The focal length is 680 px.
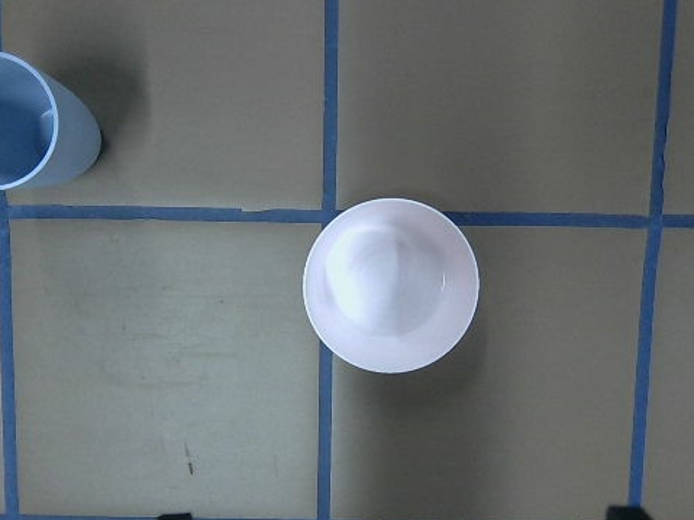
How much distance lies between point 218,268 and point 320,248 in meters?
0.081

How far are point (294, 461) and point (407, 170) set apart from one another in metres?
0.236

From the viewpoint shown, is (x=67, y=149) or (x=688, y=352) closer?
(x=67, y=149)

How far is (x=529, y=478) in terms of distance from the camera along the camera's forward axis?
20.27 inches

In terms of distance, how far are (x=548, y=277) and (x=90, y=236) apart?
1.102 feet

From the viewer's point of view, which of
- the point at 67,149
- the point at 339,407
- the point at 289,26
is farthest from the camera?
the point at 339,407

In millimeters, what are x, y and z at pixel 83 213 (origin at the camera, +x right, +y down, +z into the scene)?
(-192, -34, 495)

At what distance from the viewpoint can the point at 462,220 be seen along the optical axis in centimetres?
49.2

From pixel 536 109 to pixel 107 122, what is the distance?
0.305 m

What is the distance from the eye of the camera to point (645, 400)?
50.8 centimetres

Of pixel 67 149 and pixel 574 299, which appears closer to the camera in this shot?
pixel 67 149

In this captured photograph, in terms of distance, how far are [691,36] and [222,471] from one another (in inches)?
18.29

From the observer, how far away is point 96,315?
1.653ft

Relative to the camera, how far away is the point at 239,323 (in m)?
0.503

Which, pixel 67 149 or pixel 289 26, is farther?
pixel 289 26

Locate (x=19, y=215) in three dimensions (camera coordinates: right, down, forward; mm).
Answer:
(-239, -33, 496)

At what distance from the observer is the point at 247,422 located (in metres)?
0.513

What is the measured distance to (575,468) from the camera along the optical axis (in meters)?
0.514

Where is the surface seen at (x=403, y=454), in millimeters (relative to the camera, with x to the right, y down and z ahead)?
(43, 148, 513)

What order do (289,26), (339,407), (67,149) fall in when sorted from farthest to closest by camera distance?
1. (339,407)
2. (289,26)
3. (67,149)

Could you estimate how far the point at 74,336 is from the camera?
50.6 centimetres

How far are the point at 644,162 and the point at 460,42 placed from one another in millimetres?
157

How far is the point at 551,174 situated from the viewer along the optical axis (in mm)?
487
